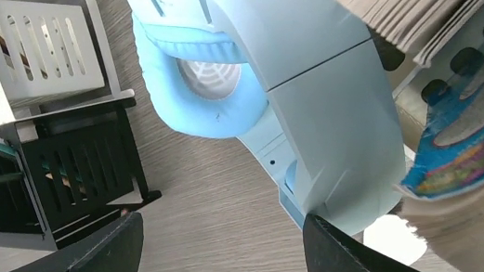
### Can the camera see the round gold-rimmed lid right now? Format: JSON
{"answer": false}

